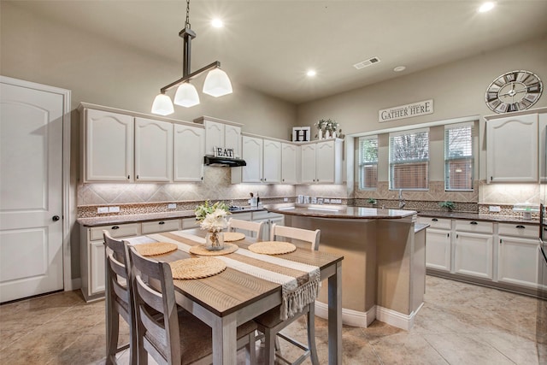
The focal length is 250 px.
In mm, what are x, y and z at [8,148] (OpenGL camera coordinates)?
(-2959, 382, -2812)

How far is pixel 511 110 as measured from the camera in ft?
11.4

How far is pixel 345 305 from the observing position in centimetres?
249

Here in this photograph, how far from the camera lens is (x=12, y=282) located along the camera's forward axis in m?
2.83

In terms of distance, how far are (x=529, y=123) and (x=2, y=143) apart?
626cm

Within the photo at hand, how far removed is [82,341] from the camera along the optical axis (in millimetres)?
2174

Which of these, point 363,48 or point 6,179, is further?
point 363,48

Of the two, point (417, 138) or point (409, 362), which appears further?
point (417, 138)

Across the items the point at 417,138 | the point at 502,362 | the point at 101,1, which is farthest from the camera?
the point at 417,138

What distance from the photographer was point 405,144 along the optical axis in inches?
189

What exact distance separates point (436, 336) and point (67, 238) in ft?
13.8

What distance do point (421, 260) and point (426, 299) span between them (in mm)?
672

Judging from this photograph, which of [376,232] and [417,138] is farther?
[417,138]

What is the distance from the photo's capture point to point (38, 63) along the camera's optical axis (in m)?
3.03

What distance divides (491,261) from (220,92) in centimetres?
391

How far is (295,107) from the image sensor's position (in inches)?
248

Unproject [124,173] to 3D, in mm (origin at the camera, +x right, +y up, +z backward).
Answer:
(-1950, 123, -3287)

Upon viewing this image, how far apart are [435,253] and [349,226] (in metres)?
2.16

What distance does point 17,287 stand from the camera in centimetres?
285

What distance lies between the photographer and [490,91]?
3654 millimetres

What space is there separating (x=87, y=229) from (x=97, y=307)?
0.86 metres

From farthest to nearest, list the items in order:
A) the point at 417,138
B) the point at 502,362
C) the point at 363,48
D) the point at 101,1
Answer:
1. the point at 417,138
2. the point at 363,48
3. the point at 101,1
4. the point at 502,362

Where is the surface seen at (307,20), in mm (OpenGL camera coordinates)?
(410, 1964, -3057)
